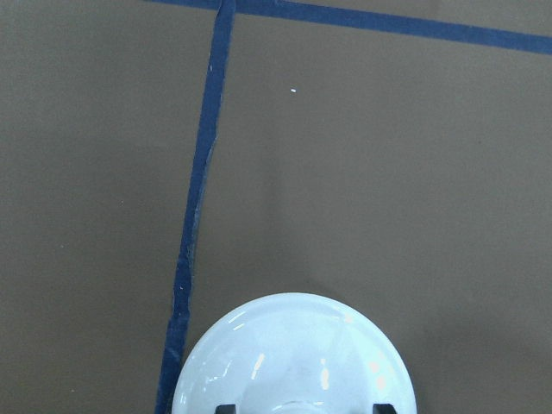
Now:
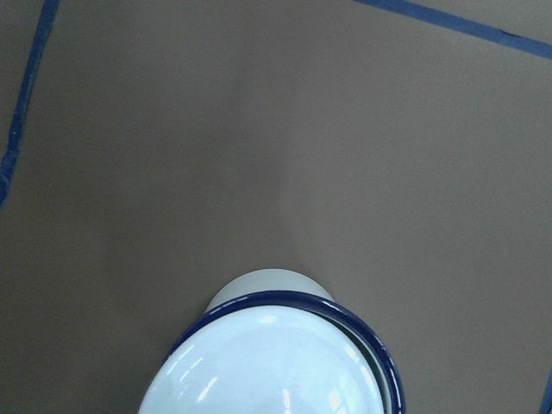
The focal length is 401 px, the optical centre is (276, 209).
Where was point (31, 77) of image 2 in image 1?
[196, 211]
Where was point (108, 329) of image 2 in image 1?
out of view
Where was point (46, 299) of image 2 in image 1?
out of view
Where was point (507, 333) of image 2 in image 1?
out of view
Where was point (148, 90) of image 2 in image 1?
[348, 210]
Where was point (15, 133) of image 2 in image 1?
[182, 288]
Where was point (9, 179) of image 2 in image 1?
[180, 352]
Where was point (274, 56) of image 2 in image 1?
[500, 145]
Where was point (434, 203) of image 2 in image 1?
out of view
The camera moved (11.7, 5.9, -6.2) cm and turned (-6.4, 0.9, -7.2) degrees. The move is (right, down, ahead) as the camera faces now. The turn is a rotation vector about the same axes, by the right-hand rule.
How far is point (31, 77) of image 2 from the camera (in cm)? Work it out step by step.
Match in image 1: (196, 211)
Lens distortion: small
Corrected for the turn = (196, 211) rotated by (6.4, -0.9, 7.2) degrees = (192, 156)
Parallax in x = 192 - 31 = 161 px
Pixels from centre = 192 - 276 = -84 px
Depth = (focal length * move right - pixels from centre * move ahead) / parallax = (401 * 11.7 - (-84) * (-6.2)) / 161 = (4691.7 - 520.8) / 161 = 4170.9 / 161 = 25.9 cm
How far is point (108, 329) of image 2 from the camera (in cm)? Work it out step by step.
Match in image 1: out of view, so can't triangulate
Depth ≈ 26.3 cm
